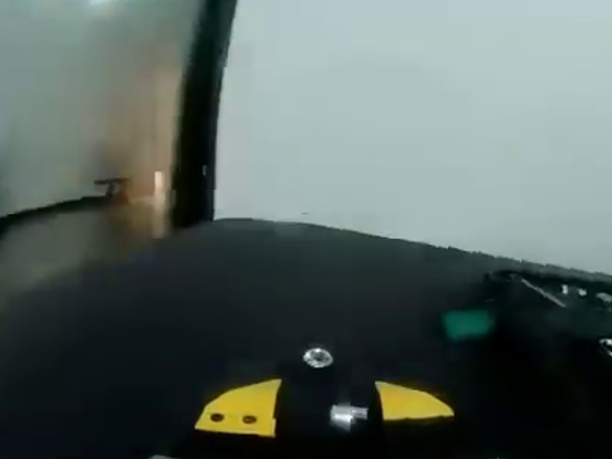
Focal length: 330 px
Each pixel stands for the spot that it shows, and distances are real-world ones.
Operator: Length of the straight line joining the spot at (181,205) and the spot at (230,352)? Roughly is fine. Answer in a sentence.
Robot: The estimated distance from the spot at (230,352) to the spot at (181,205) is 44cm.
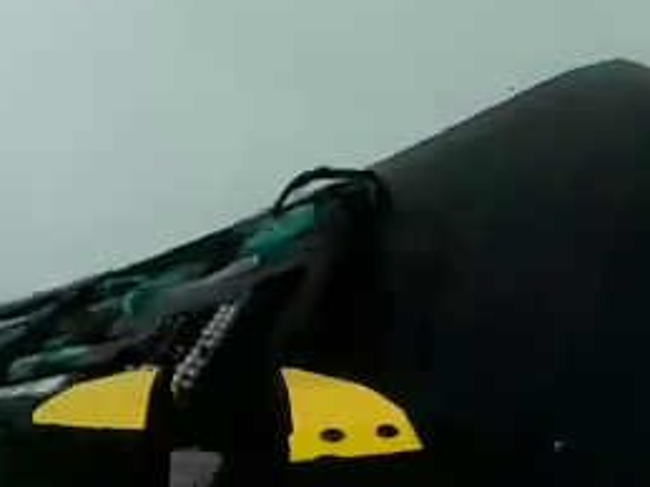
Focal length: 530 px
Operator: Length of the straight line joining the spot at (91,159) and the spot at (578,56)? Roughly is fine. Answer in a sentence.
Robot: The estimated distance from the spot at (578,56) to the spot at (91,159) is 60cm.
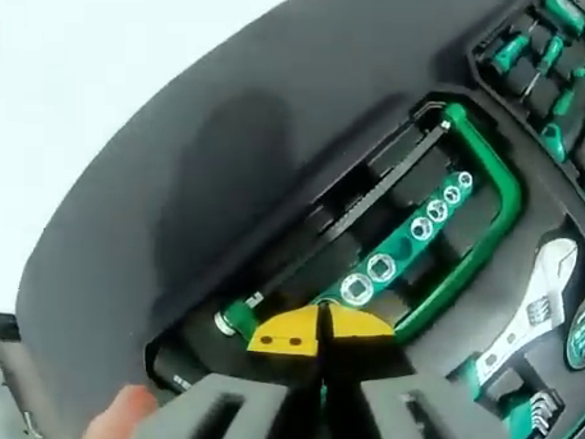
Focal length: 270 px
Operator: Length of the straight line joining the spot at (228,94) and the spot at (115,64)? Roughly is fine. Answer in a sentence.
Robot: The estimated distance from the spot at (115,64) to the spot at (228,94) is 12cm.
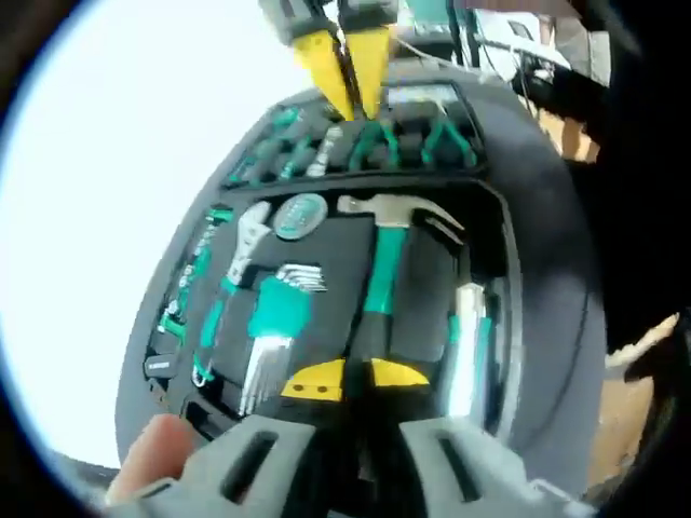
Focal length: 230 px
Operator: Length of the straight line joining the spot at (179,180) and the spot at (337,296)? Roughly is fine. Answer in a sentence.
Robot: The estimated distance from the spot at (337,296) to the spot at (179,180) is 49cm.
